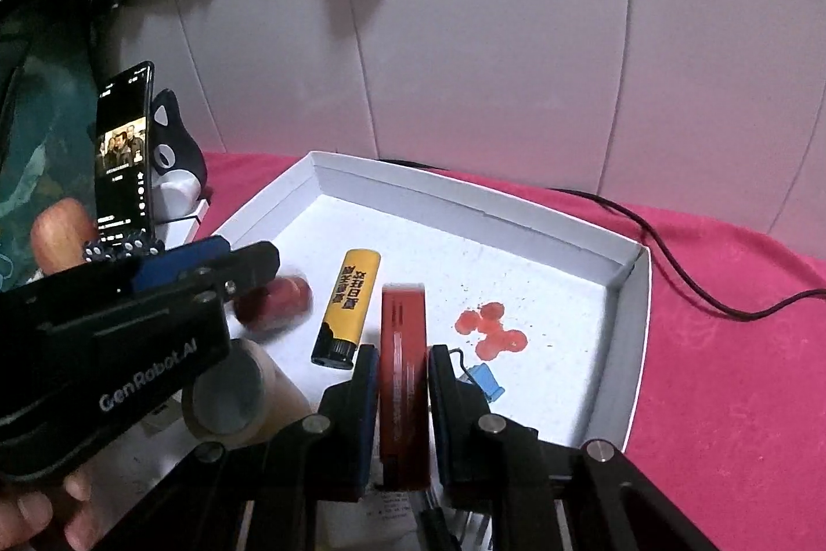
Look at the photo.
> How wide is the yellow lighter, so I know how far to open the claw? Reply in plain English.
Width-wise, the yellow lighter comes in at 2.2 cm.
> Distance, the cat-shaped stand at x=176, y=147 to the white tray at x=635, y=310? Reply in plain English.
As the crow flies, the cat-shaped stand to the white tray is 35.6 cm.
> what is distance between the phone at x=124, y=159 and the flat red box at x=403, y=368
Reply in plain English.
In the real scene, the phone and the flat red box are separated by 27.8 cm, point to point.
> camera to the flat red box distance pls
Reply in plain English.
The distance from the camera to the flat red box is 11.5 cm.
